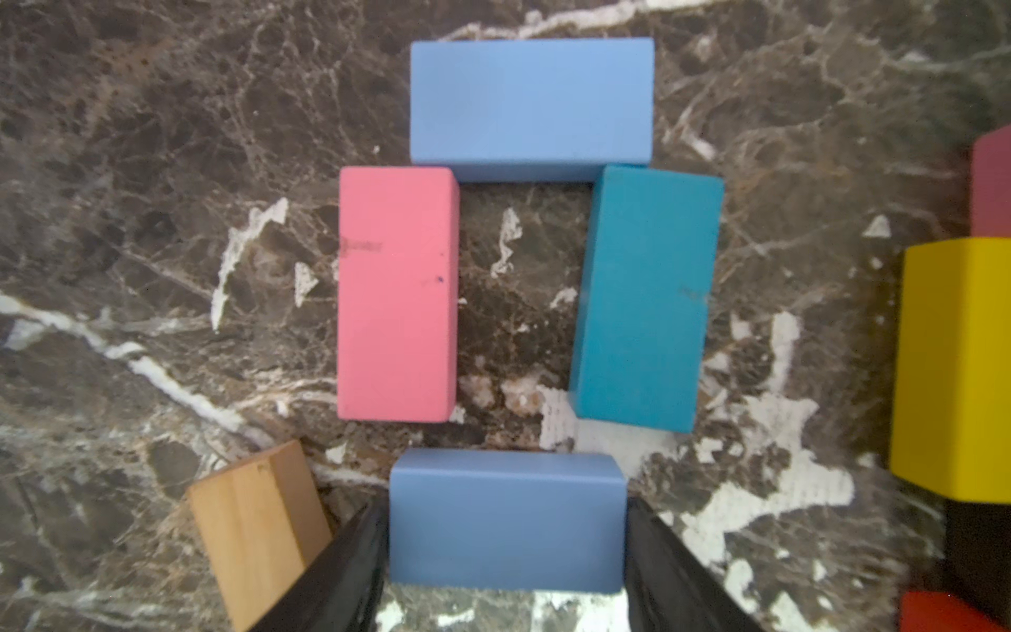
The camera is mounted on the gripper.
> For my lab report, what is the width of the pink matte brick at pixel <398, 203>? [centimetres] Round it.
3 cm.
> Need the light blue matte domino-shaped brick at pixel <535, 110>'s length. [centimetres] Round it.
6 cm.
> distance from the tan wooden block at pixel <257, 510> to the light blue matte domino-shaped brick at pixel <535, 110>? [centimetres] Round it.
12 cm.
